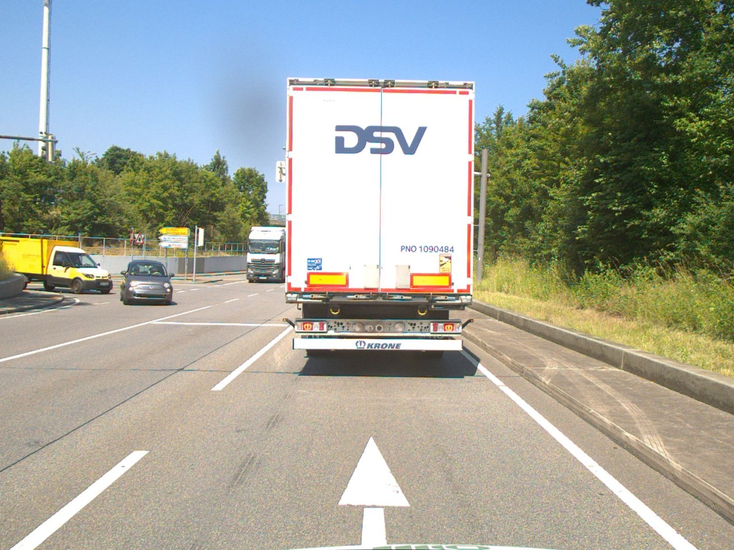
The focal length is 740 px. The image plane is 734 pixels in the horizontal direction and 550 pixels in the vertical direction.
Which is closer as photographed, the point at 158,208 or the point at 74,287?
the point at 74,287

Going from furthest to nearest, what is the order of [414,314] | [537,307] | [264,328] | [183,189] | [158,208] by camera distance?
[183,189] → [158,208] → [537,307] → [264,328] → [414,314]

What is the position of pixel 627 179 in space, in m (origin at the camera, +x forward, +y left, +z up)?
(18.56, -6.62, 2.30)

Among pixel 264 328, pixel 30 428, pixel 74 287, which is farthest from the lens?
pixel 74 287

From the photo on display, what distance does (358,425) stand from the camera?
7.22 metres

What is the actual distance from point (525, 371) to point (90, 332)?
10.3m

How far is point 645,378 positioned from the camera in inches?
386

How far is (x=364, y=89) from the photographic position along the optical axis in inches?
393

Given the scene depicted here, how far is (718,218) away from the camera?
14.8m

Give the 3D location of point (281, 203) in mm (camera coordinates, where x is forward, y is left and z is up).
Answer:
(10022, 1153, 925)

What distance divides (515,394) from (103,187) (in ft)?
196

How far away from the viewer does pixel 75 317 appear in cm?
2069

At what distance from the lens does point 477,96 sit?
9.97 metres

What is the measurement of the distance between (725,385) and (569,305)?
12.3 m

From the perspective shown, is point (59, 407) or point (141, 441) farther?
point (59, 407)

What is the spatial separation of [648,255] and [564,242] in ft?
17.6

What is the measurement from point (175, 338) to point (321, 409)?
822cm

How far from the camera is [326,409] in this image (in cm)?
798

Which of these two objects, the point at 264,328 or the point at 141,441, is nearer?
the point at 141,441

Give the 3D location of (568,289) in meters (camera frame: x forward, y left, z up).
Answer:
(20.25, -5.55, -0.39)

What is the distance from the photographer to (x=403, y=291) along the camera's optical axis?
1005cm

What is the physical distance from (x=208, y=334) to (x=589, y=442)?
1109 cm

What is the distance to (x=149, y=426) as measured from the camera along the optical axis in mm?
7121
